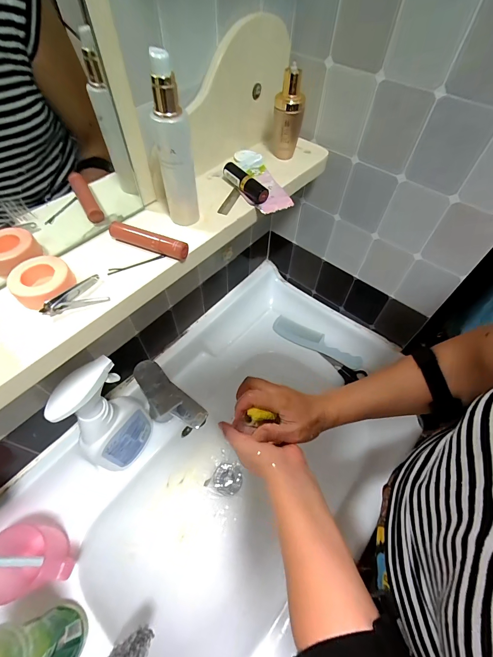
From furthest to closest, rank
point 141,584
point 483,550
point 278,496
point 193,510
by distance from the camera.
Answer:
point 193,510 > point 141,584 > point 278,496 > point 483,550

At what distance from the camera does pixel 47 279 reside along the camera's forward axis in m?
0.273

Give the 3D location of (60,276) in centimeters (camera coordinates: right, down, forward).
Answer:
(-17.1, -4.8, 27.7)

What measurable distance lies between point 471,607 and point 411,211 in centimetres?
43.9

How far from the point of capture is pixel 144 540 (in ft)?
1.852

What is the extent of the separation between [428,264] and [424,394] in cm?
21.8

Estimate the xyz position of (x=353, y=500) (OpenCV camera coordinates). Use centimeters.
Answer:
(18.3, 29.5, 51.5)

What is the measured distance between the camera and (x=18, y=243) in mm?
297

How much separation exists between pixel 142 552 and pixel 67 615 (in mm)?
155

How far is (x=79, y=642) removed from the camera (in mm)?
397

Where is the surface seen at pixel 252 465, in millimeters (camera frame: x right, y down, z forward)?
(7, 168, 369)

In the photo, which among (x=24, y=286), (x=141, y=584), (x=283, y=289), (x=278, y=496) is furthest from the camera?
(x=283, y=289)

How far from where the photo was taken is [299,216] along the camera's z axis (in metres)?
0.579

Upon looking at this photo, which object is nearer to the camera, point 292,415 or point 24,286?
point 24,286

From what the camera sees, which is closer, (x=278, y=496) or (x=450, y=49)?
(x=278, y=496)

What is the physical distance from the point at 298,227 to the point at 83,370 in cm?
45.0

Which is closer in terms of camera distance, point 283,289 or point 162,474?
point 162,474

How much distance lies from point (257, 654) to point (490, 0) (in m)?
0.788

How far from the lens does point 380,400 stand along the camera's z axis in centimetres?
39.7

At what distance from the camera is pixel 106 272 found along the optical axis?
298mm

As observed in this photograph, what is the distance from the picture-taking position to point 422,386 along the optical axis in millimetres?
382

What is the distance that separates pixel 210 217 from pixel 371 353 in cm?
46.7

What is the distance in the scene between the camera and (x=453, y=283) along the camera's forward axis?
46.7 centimetres
